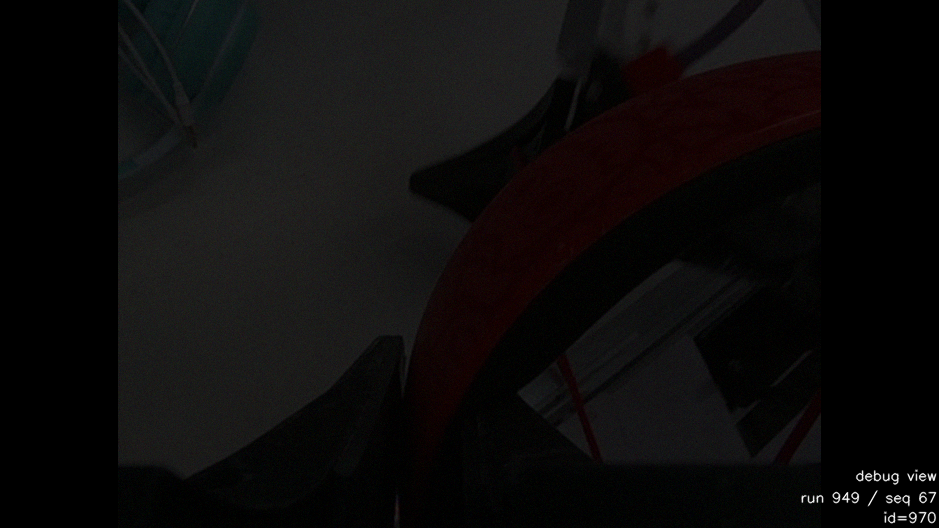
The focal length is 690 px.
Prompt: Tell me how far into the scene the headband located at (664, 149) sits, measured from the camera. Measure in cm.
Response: The headband located at (664, 149) sits about 9.3 cm away.

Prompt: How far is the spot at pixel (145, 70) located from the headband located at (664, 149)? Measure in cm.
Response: Looks like 32.8 cm.

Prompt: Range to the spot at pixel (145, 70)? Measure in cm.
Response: It's roughly 34.7 cm from the lens.

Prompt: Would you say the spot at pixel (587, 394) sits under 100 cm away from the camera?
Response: yes

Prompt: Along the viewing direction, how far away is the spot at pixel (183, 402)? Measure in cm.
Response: Roughly 39.0 cm.

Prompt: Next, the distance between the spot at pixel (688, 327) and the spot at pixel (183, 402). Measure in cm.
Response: Roughly 37.1 cm in a straight line.

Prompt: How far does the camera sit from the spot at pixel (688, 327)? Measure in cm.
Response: It's 54.2 cm away.

